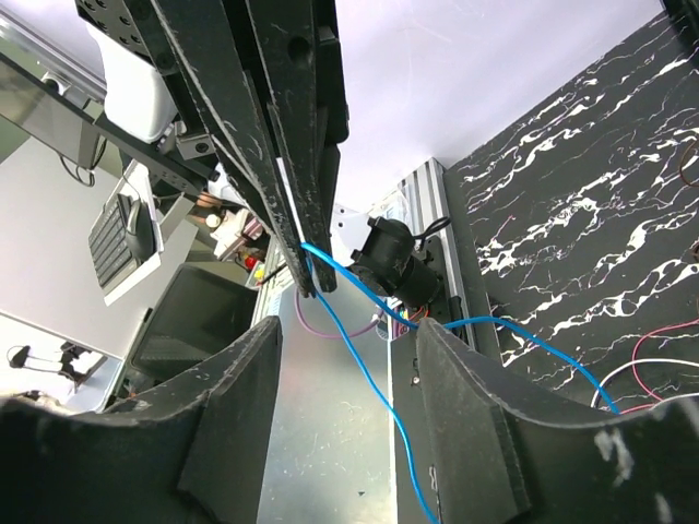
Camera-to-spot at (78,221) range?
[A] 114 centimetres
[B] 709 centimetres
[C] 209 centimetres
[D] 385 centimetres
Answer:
C
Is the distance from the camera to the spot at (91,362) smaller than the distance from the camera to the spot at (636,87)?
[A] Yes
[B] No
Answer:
B
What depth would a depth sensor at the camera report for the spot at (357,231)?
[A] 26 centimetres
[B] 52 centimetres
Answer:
B
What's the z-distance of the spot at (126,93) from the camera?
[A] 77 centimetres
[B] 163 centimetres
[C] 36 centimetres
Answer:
C
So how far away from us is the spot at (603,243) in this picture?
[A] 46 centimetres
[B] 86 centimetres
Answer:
A
